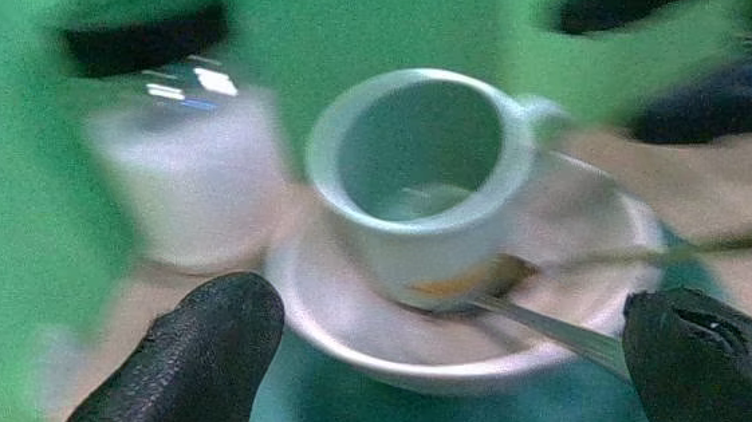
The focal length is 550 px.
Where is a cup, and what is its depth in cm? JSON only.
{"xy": [436, 178], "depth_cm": 25.9}
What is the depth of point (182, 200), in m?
0.318
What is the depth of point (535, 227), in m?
0.271
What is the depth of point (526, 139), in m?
0.208
